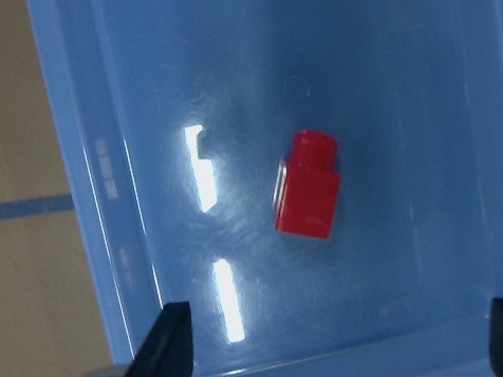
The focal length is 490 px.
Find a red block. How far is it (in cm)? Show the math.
Position in the image: (308, 199)
Edges: (300, 235), (319, 132)
Size in the image = √((319 − 300)² + (235 − 132)²) = 105 px
Actual size ≈ 6.0 cm
Depth = focal length × actual size ÷ size in the image = 490 × 6.0 ÷ 105 = 28.0 cm
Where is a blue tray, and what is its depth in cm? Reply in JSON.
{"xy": [218, 17], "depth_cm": 28.6}
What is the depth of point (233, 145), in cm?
29.6
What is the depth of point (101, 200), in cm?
26.4
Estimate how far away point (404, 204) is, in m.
0.310
